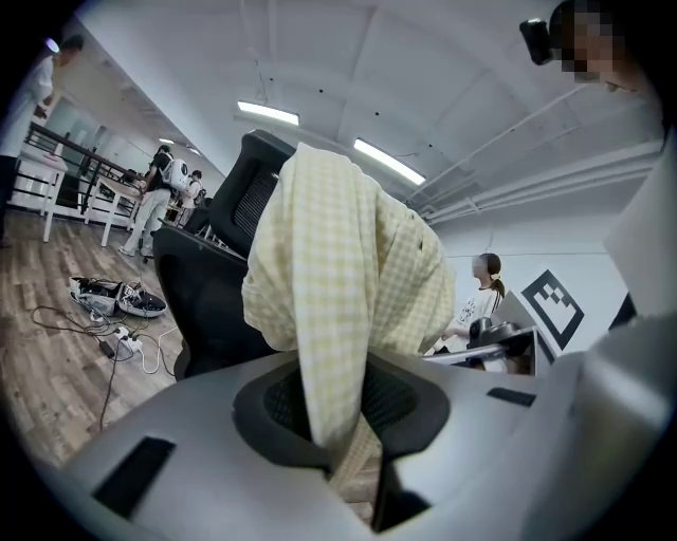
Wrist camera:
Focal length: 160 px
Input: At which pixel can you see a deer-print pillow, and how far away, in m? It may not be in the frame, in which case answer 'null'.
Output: null
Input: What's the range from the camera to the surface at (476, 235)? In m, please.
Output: Approximately 2.23 metres.
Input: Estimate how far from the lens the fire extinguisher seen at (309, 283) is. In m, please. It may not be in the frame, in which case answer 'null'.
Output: null
